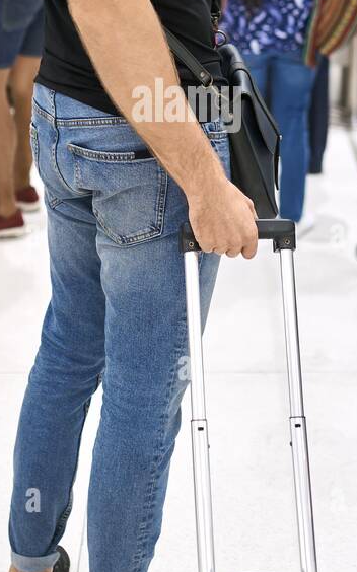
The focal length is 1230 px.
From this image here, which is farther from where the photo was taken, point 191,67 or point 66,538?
point 66,538

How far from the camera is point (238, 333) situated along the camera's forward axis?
11.8ft

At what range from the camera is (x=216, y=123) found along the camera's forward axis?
181 cm

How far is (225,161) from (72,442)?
0.61 metres

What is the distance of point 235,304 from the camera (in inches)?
148

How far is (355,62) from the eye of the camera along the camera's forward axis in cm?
562

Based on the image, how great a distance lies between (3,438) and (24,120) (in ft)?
5.22

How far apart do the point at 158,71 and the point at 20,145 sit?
2975mm

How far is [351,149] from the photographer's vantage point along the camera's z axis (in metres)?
5.33

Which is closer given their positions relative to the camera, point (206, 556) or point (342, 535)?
point (206, 556)

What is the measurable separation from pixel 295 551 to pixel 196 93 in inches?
46.2

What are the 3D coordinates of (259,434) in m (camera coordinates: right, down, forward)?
(0.20, 0.36, 3.07)

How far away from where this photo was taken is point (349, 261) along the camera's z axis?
4113mm

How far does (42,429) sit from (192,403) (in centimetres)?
48

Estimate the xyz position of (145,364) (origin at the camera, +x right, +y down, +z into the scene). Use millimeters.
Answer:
(-50, 117, 1885)

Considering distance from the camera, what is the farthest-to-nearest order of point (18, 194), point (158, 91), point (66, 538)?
point (18, 194) → point (66, 538) → point (158, 91)

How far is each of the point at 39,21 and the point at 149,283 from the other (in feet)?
8.40

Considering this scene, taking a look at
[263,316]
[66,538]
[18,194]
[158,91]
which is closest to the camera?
[158,91]

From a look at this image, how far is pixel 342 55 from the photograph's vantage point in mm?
6231

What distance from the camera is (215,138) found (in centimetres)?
182

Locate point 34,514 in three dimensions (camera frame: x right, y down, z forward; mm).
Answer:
(-248, 392, 2184)

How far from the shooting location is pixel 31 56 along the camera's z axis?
4.19 metres

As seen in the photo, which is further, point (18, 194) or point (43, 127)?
point (18, 194)
